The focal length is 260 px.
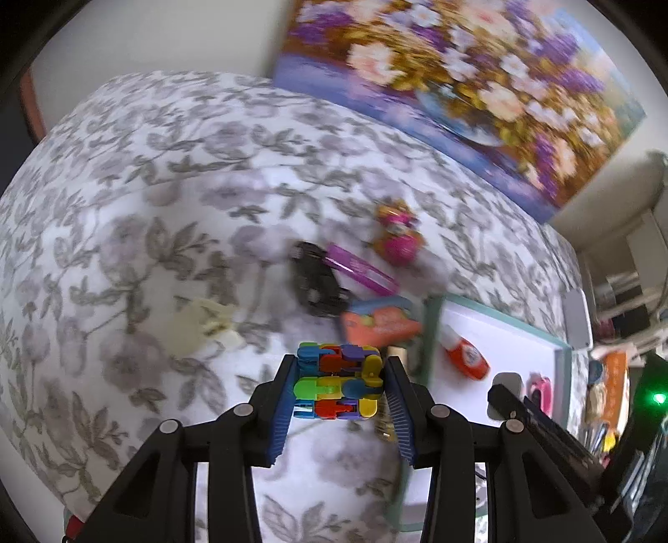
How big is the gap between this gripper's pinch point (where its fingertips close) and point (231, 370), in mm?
103

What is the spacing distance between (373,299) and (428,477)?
185mm

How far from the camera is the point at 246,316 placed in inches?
7.92

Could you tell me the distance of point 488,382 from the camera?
241 millimetres

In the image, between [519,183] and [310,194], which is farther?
[519,183]

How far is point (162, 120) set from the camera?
24.1 cm

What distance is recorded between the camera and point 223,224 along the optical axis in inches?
8.68

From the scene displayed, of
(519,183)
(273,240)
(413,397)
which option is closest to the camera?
(413,397)

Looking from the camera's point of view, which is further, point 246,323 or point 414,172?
point 414,172

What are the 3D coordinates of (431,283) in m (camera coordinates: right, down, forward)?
(0.099, -0.011, 0.260)

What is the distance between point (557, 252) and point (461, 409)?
0.431 meters

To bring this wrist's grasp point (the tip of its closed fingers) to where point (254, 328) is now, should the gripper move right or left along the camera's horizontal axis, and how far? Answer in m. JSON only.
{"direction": "left", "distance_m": 0.068}

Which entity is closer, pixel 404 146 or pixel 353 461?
pixel 353 461

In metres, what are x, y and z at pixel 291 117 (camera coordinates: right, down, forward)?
(-0.065, -0.247, 0.294)

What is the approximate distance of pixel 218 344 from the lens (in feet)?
0.615

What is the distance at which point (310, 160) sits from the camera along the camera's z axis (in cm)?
27.2

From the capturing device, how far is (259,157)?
0.842ft

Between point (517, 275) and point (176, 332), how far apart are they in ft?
1.397

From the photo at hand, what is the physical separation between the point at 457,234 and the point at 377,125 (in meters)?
0.210

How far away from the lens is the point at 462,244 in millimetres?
295

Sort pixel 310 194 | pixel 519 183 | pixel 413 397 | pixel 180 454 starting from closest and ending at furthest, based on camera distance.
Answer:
pixel 180 454
pixel 413 397
pixel 310 194
pixel 519 183

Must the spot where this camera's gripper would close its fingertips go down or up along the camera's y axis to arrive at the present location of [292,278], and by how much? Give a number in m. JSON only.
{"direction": "up", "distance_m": 0.048}

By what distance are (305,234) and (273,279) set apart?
5.5cm

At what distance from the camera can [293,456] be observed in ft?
0.570

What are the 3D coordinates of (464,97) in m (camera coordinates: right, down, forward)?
(0.188, -0.295, 0.265)

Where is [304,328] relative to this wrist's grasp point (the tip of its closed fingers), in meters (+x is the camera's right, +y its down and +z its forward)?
(-0.028, -0.006, 0.081)

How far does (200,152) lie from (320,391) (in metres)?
0.294
